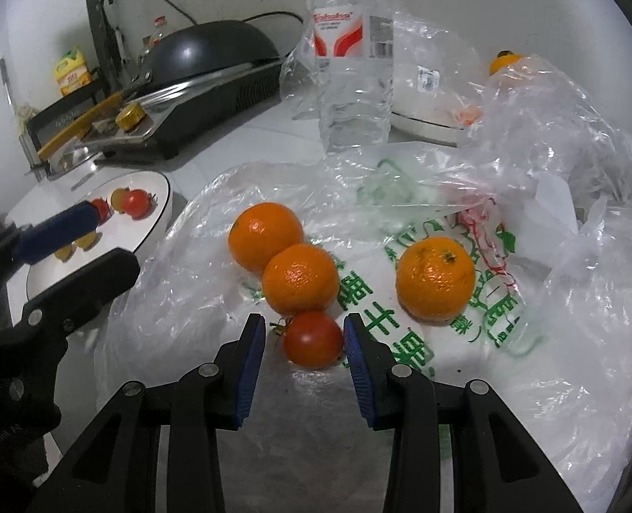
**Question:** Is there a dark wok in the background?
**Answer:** Yes, there is.

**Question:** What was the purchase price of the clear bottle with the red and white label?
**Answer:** The price of the bottle cannot be determined from the photo.

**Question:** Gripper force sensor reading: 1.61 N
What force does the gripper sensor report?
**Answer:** The gripper force sensor reports 1.61 N.

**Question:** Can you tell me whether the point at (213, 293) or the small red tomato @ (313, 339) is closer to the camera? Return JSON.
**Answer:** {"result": "small red tomato @ (313, 339)"}

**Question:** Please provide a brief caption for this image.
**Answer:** Robot gripper facing fruit on a plastic bag

